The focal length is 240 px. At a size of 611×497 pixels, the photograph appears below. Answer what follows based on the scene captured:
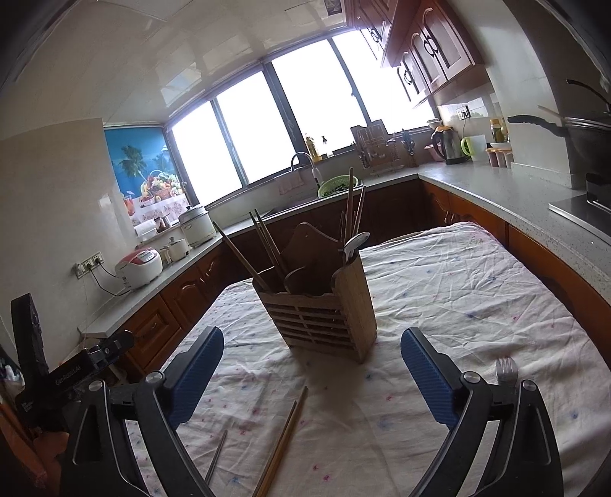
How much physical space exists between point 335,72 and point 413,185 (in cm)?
139.1

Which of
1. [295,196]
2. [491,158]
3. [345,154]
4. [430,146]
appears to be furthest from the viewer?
[295,196]

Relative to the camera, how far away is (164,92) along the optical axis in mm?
1428

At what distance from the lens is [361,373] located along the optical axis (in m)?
0.280

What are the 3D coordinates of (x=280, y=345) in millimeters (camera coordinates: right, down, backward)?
(-52, 146, -395)

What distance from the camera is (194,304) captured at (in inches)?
50.63

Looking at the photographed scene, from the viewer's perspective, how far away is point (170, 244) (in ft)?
4.819

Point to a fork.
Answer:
[506,369]

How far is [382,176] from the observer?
4.948ft

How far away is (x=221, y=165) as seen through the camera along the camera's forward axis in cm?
220.9

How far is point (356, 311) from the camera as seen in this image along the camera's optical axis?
0.931 feet

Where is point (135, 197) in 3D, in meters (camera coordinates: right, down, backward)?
(-1.574, -0.585, -1.629)

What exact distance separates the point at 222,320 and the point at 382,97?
2.142m

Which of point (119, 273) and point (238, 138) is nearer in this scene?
point (119, 273)

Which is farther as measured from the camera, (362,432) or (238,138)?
(238,138)

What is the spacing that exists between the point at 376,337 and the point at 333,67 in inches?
90.22

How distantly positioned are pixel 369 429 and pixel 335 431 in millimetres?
39

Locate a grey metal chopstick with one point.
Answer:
(217,455)

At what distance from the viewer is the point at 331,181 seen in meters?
1.711
